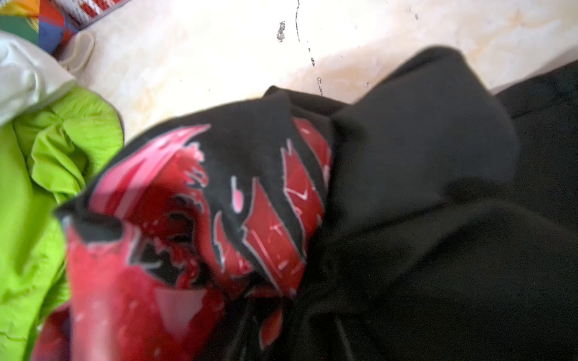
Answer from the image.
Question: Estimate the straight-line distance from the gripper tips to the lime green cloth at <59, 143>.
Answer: 27.2 cm.

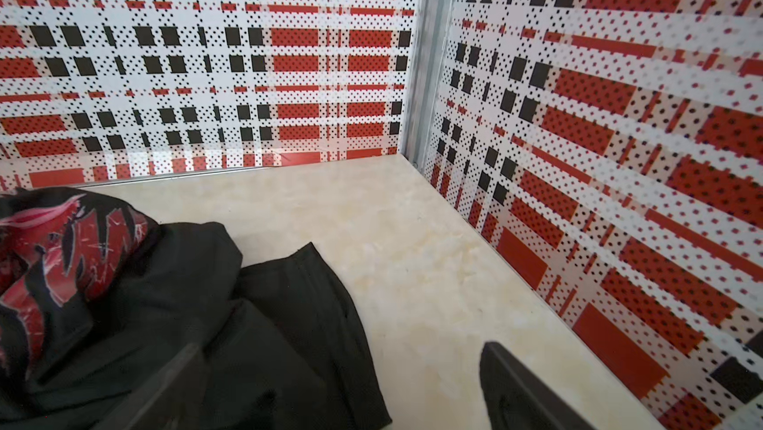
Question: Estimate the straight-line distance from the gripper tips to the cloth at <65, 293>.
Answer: 13.8 cm.

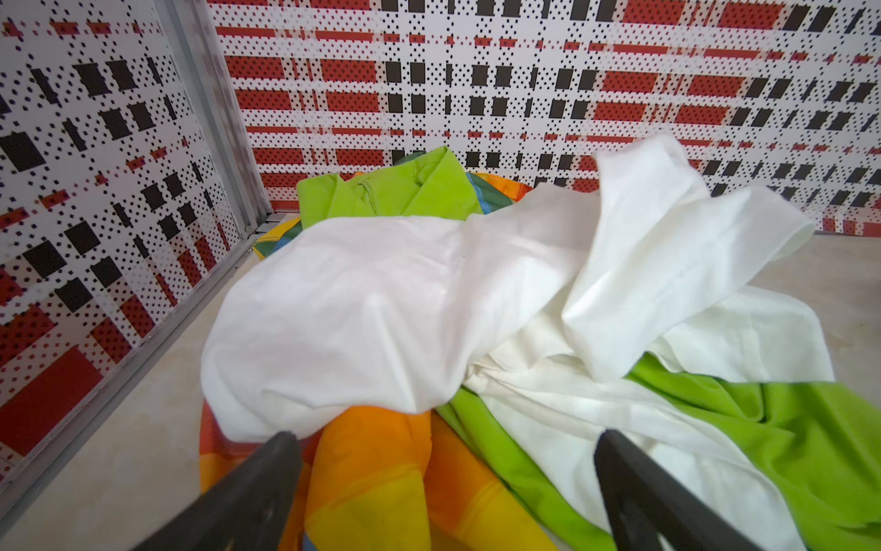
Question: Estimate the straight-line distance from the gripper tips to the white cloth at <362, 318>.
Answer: 7.1 cm.

